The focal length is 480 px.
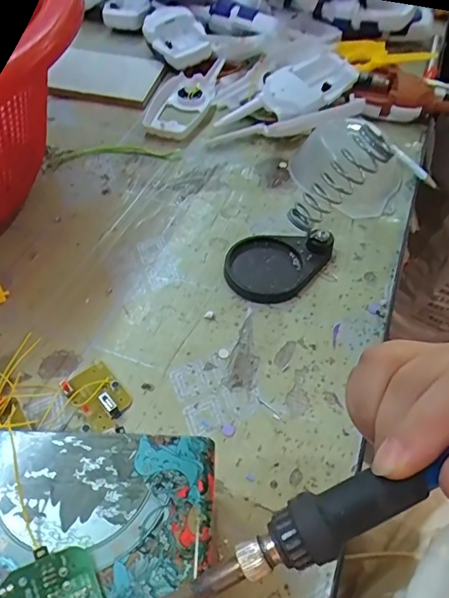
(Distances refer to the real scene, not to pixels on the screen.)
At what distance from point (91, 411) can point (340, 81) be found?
431 millimetres

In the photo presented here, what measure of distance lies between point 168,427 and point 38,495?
0.125m

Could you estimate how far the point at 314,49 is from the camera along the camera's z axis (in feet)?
1.905

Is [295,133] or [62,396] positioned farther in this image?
[295,133]

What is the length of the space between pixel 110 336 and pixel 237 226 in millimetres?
156

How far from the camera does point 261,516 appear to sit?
281 mm

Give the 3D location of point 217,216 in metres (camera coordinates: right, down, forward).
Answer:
(-0.007, -0.076, 0.446)

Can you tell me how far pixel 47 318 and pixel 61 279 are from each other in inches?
1.48

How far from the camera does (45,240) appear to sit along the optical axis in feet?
1.366

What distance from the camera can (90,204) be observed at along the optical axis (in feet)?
1.478

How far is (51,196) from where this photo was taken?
457 millimetres

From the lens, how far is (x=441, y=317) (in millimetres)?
984

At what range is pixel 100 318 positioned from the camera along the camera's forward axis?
0.367 m

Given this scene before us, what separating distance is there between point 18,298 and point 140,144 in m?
0.223

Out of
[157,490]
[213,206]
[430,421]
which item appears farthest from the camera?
[213,206]

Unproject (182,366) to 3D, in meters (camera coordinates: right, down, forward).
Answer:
(-0.030, 0.048, 0.344)

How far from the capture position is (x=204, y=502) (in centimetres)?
20.0

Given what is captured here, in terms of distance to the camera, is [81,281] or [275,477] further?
[81,281]

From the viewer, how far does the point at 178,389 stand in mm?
333

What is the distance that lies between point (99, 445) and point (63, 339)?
0.160m

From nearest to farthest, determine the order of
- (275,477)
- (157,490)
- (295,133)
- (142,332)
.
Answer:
(157,490) < (275,477) < (142,332) < (295,133)

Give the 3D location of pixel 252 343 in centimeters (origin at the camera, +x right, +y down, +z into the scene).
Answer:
(2.1, 3.3, 35.7)

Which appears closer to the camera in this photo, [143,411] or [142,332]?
[143,411]
